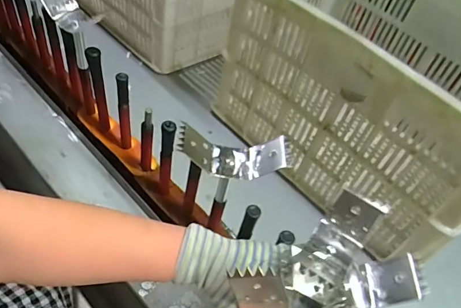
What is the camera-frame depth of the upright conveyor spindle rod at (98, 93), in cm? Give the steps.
Edges: (92, 46), (102, 130)
Physical size parallel to the image plane ≈ 13.4 cm
Size in pixels = √((102 − 92)² + (130 − 46)²) = 85 px
Focal length ≈ 390 px
Depth = focal length × physical size ÷ size in pixels = 390 × 13.4 ÷ 85 = 61.5 cm
